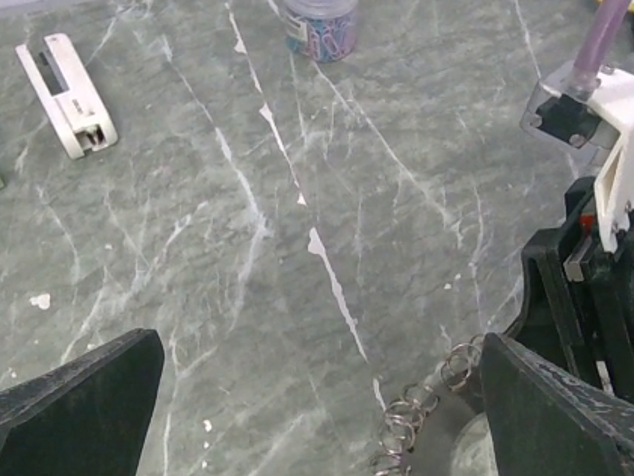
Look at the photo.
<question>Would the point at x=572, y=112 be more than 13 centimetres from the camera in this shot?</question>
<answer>Yes.</answer>
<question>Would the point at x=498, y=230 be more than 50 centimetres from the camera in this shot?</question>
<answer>No.</answer>
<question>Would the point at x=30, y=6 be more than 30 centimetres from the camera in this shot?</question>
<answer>Yes.</answer>
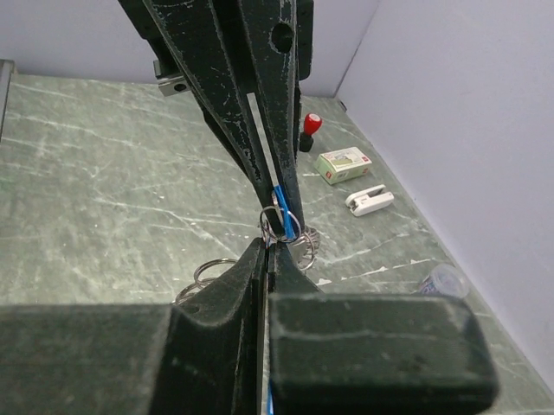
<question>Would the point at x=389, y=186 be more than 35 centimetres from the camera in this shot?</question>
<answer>Yes.</answer>
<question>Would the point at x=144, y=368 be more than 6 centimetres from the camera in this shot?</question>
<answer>No.</answer>
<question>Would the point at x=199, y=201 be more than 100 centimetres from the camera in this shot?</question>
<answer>No.</answer>
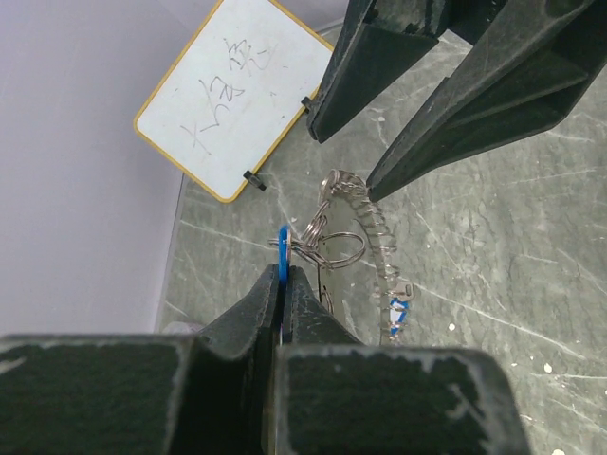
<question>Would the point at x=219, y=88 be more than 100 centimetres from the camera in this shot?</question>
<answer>No.</answer>
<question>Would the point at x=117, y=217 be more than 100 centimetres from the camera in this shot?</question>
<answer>No.</answer>
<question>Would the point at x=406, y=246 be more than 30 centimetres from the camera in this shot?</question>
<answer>Yes.</answer>
